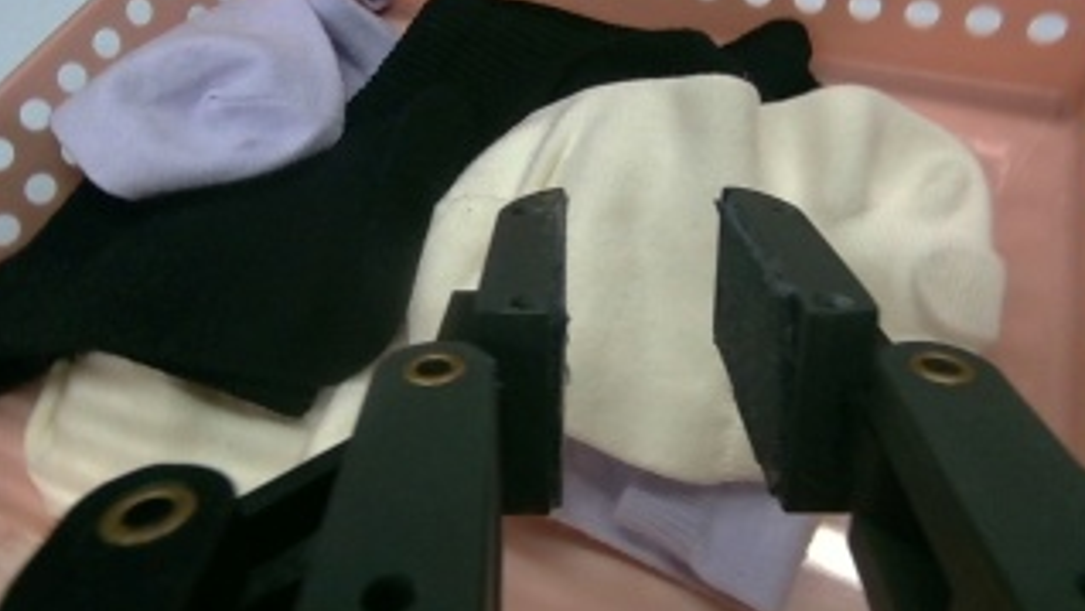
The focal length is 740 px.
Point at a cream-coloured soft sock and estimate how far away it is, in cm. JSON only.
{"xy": [868, 216], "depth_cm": 15.3}
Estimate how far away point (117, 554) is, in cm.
5.2
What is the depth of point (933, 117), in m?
0.20
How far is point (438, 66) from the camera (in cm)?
22.6
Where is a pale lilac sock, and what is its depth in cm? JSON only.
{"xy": [209, 93], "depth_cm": 21.3}
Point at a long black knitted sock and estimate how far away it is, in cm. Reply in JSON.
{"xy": [288, 230], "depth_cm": 19.4}
